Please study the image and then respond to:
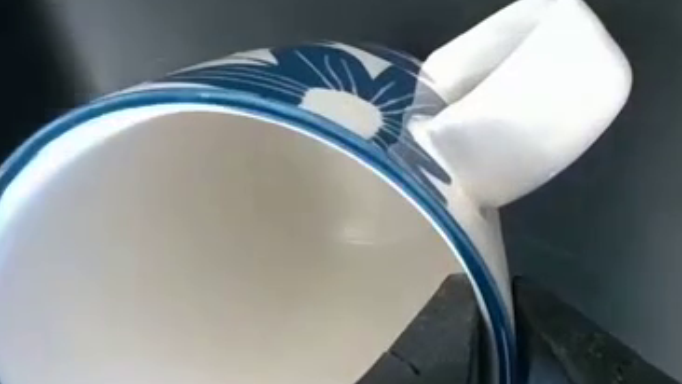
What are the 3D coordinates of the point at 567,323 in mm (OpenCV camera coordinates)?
(31, 18, 79)

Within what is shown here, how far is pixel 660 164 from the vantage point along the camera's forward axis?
19.3 centimetres

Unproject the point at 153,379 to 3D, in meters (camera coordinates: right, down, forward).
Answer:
(-0.039, 0.039, 0.134)

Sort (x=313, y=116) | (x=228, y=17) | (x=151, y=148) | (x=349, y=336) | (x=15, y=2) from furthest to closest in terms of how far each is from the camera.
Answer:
(x=15, y=2) → (x=228, y=17) → (x=349, y=336) → (x=151, y=148) → (x=313, y=116)

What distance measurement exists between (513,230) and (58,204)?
0.155 m

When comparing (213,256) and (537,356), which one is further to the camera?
(213,256)

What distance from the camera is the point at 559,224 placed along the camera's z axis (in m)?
0.213

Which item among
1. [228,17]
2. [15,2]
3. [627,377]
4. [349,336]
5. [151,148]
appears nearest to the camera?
[627,377]

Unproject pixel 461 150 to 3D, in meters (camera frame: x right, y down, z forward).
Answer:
(0.021, -0.007, 0.101)

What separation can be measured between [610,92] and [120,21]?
0.681 ft

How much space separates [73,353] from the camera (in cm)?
12.6

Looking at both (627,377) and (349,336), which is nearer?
(627,377)

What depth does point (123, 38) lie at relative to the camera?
0.256 metres

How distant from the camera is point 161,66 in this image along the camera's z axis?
0.254 metres

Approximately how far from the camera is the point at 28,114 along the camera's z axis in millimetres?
288

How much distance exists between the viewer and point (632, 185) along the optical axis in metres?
0.199

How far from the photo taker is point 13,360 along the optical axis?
118 mm

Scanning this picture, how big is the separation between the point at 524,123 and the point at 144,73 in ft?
0.637

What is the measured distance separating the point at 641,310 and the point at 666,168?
0.056m

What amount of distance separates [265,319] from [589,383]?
98mm

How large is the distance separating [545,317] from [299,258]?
0.081 meters

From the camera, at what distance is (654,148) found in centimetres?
19.1

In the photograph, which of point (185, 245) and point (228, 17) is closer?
point (185, 245)
